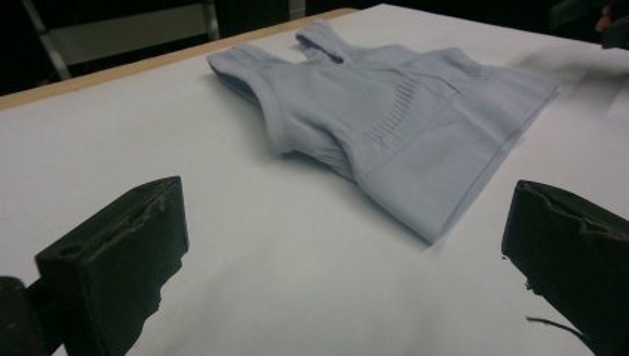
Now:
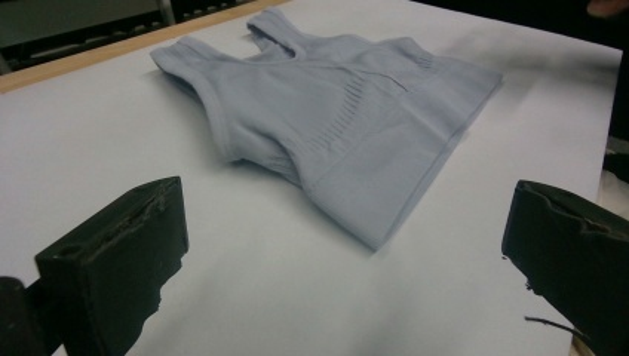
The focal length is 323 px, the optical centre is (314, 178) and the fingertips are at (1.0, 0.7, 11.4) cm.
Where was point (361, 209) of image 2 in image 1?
[415, 202]
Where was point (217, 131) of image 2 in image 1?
[270, 122]
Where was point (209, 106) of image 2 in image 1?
[263, 99]
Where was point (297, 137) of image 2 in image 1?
[349, 130]
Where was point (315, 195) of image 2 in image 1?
[368, 185]
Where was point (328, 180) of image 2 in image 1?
[381, 172]
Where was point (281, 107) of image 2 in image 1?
[332, 104]
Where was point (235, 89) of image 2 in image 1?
[288, 86]
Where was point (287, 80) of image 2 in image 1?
[337, 80]
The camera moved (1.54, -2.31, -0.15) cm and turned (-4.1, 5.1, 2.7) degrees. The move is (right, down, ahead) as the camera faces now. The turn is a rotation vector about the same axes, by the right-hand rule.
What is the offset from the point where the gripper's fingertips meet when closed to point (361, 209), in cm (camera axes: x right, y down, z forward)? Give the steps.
Same point in image 1: (415, 202)
Lens distortion: small
Corrected for the turn = (415, 202) rotated by (4.1, -5.1, -2.7) degrees = (384, 175)
Parallax in y = 175 - 209 = -34 px
Pixels from centre = 175 - 178 = -3 px
Depth = (focal length · move down - pixels from centre · move ahead) / parallax = (323 · (-2.31) - (-3) · (-0.15)) / (-34) = (-746.13 - 0.45) / (-34) = -746.58 / (-34) = 22.0 cm
Right of the camera = (x - centre x) · depth / focal length = (361 - 314) · 22.0 / 323 = 3.2 cm
Down from the camera = (y - centre y) · depth / focal length = (209 - 178) · 22.0 / 323 = 2.1 cm
Offset = (right, down, depth) - fingertips = (3.2, 2.1, 22.0) - (1.0, 0.7, 11.4) = (2.2, 1.4, 10.6) cm
Would the fingertips close on that exact spot? no
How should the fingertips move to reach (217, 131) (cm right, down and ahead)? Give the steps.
Same point in image 1: (270, 122)
Lens distortion: small
Corrected for the turn = (270, 122) rotated by (4.1, -5.1, -2.7) degrees = (236, 100)
Parallax in y = 100 - 131 = -31 px
Pixels from centre = 100 - 178 = -78 px
Depth = (focal length · move down - pixels from centre · move ahead) / parallax = (323 · (-2.31) - (-78) · (-0.15)) / (-31) = (-746.13 - 11.7) / (-31) = -757.83 / (-31) = 24.4 cm
Right of the camera = (x - centre x) · depth / focal length = (217 - 314) · 24.4 / 323 = -7.3 cm
Down from the camera = (y - centre y) · depth / focal length = (131 - 178) · 24.4 / 323 = -3.6 cm
Offset = (right, down, depth) - fingertips = (-7.3, -3.6, 24.4) - (1.0, 0.7, 11.4) = (-8.3, -4.3, 13.0) cm
Would the fingertips close on that exact spot? no
